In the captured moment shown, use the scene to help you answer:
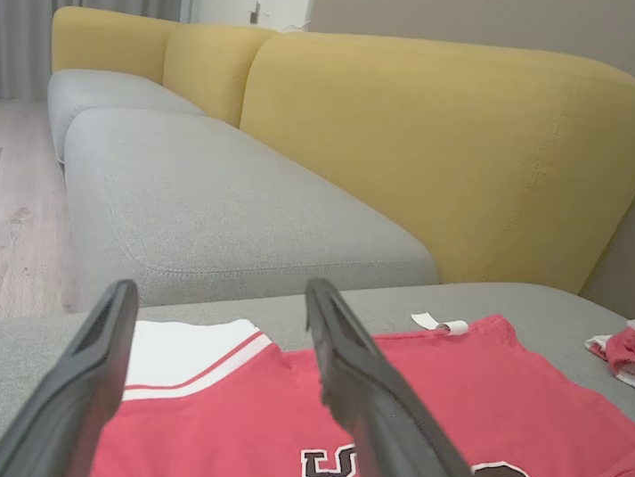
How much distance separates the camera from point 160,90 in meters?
1.917

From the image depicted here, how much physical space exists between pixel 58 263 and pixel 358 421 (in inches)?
47.52

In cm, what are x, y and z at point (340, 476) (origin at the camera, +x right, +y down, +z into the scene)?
(1.4, 13.9, 25.4)

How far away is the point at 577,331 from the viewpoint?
1.822 feet

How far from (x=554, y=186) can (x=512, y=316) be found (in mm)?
303

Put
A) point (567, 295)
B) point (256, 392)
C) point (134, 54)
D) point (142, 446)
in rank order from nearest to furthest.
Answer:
point (142, 446) < point (256, 392) < point (567, 295) < point (134, 54)

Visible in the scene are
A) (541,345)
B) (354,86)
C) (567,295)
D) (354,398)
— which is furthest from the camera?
(354,86)

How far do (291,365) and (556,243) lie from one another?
64.3cm

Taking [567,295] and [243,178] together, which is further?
[243,178]

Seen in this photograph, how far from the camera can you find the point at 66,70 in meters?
2.163

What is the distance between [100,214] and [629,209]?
95.6 centimetres

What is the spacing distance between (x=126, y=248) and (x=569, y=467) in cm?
51.6

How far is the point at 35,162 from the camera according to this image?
1.718 metres

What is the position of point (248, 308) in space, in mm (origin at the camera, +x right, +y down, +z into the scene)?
(-69, 71, 435)

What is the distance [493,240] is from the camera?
31.58 inches

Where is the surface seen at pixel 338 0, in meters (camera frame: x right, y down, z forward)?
(0.072, -0.865, 1.657)

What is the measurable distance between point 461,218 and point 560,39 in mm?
496

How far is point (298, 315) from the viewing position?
0.436 m

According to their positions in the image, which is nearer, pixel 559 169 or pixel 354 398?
pixel 354 398

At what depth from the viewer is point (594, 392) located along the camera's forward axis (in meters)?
0.407

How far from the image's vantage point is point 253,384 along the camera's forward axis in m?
0.293

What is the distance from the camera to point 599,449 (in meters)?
0.349

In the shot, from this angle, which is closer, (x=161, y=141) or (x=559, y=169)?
(x=559, y=169)
